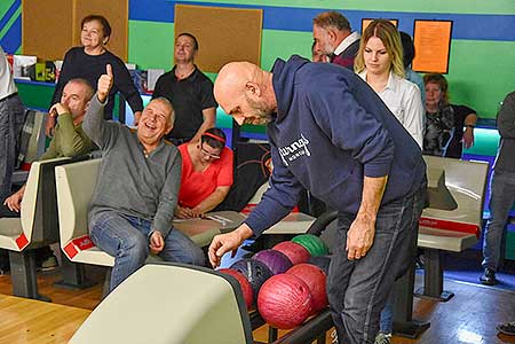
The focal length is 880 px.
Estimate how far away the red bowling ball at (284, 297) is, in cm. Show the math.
Opposite edges: (284, 272), (284, 329)
Real size ≈ 18.5 cm
Size in pixels = 329 − 272 = 57 px
Distance = focal length × real size / size in pixels = 880 × 18.5 / 57 = 285.6 cm
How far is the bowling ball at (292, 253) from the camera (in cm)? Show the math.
Opposite edges: (280, 242), (305, 261)
Real size ≈ 11.9 cm
Size in pixels = √((305 − 280)² + (261 − 242)²) = 31 px
Distance = focal length × real size / size in pixels = 880 × 11.9 / 31 = 337.8 cm
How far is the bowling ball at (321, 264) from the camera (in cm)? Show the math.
Opposite edges: (306, 262), (330, 262)
Real size ≈ 8.8 cm
Size in pixels = 330 − 306 = 24 px
Distance = focal length × real size / size in pixels = 880 × 8.8 / 24 = 322.7 cm
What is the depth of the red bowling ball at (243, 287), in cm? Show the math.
Opposite edges: (219, 269), (251, 310)
Real size ≈ 17.3 cm
Size in pixels = √((251 − 219)² + (310 − 269)²) = 52 px
Distance = focal length × real size / size in pixels = 880 × 17.3 / 52 = 292.8 cm
